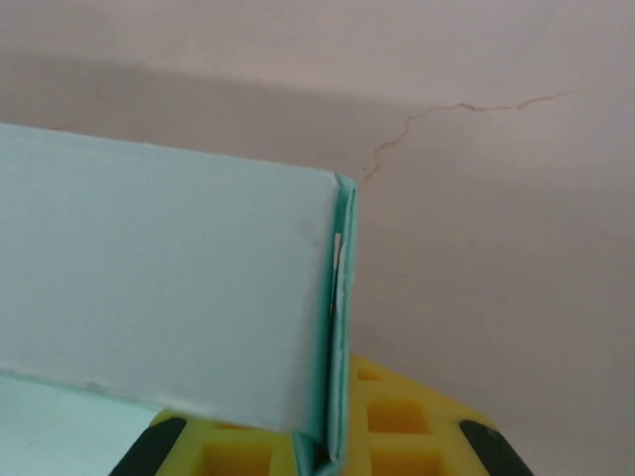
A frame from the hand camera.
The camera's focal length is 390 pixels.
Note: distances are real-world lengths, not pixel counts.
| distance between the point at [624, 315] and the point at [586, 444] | 5 cm |
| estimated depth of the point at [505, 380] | 14 cm |
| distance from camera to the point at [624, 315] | 15 cm |
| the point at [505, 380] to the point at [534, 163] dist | 9 cm |
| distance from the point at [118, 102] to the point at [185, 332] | 17 cm |
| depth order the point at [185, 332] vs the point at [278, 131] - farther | The point at [278, 131] |
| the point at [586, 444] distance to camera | 14 cm |
